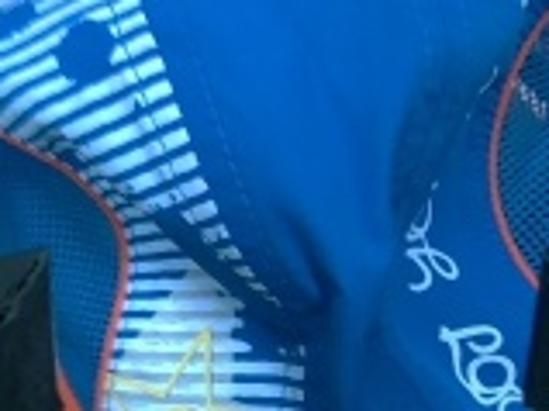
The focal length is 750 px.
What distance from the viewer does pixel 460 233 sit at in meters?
0.162

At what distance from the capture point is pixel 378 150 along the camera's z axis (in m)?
0.119

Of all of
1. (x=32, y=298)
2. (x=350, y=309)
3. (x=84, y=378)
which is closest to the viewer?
(x=32, y=298)

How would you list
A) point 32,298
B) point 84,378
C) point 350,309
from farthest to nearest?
point 84,378
point 350,309
point 32,298

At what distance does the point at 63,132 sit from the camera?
12.3 centimetres

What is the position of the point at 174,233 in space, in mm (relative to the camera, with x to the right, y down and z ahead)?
(-17, 5, 125)

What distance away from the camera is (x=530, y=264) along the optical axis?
16.7 cm

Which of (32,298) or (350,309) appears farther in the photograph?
(350,309)

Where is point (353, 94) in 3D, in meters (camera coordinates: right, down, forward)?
(0.012, -0.017, 0.119)

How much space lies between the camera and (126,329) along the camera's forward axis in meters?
0.144

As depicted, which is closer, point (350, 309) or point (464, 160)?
point (350, 309)

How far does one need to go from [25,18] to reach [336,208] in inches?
2.48

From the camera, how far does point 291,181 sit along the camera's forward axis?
0.114 m

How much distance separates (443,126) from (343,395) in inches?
1.93

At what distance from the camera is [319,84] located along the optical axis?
0.118 metres

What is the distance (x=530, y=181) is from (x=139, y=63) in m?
0.095

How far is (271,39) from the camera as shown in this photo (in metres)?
0.119

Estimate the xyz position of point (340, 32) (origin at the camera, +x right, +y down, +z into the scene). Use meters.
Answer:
(0.010, -0.027, 0.121)

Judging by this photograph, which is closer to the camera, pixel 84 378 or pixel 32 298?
pixel 32 298

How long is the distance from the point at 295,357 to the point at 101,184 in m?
0.046

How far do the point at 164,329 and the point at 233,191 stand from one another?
39mm

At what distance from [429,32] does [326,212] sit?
36 millimetres

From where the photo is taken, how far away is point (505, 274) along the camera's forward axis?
0.536 feet
